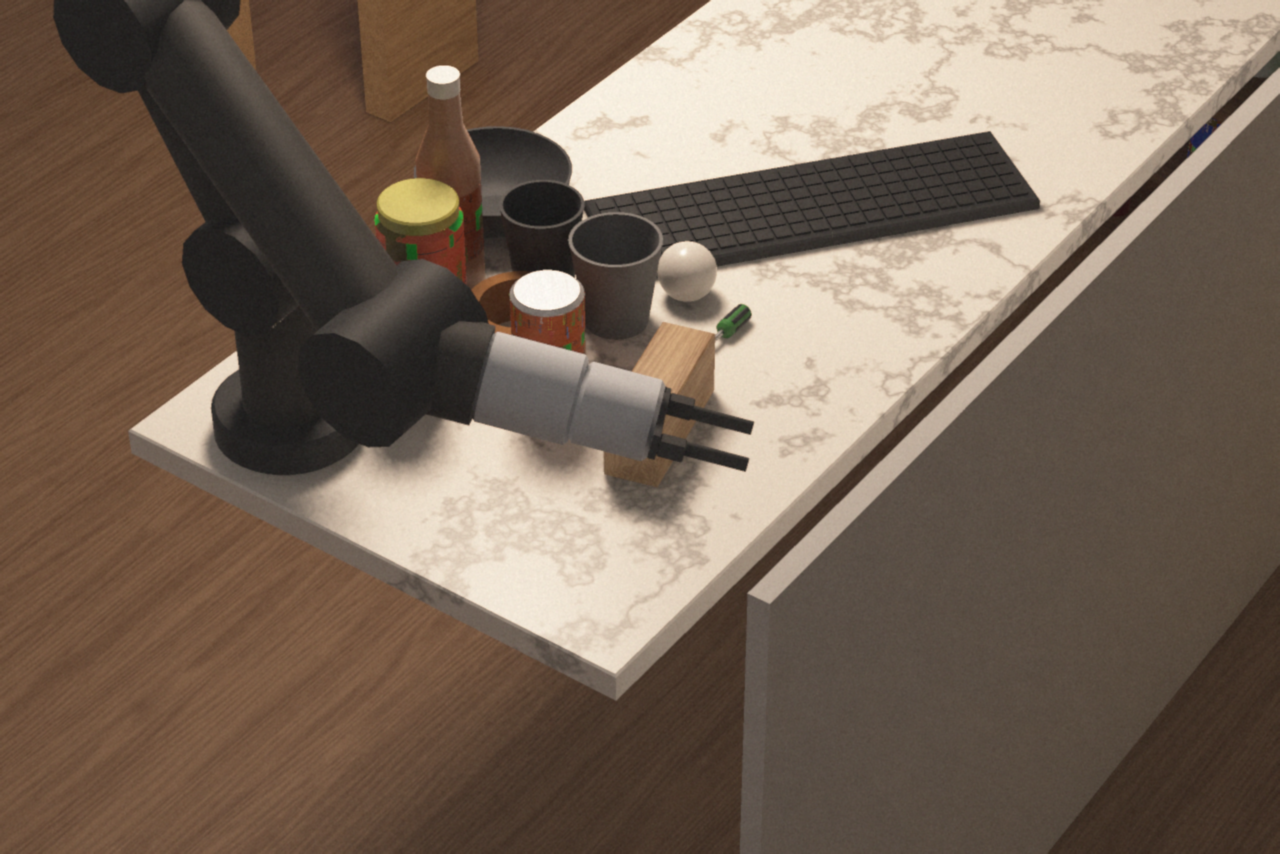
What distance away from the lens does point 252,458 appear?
2.44 meters

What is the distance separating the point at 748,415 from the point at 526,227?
275 mm

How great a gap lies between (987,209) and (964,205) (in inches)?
0.90

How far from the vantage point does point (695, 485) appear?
7.990 ft

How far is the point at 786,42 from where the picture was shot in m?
3.01

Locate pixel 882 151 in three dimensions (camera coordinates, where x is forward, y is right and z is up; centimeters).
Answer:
(281.6, 24.6, 27.9)

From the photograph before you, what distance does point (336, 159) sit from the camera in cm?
393.5

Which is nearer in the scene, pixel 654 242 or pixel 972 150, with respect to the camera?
pixel 654 242

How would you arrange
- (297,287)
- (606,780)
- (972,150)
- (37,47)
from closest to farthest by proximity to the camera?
(297,287) → (972,150) → (606,780) → (37,47)

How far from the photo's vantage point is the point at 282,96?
4.06m

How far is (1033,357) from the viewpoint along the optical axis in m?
2.33

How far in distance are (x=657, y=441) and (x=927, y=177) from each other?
0.76m

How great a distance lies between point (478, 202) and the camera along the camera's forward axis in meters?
2.60

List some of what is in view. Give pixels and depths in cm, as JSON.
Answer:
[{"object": "ball", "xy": [687, 271], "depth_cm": 260.5}]

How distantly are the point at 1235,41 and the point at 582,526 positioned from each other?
1.05m

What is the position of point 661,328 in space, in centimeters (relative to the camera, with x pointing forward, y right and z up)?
(250.0, 1.9, 8.9)

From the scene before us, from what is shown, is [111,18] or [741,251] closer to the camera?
[111,18]

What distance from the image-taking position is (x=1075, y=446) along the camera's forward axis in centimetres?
250.9
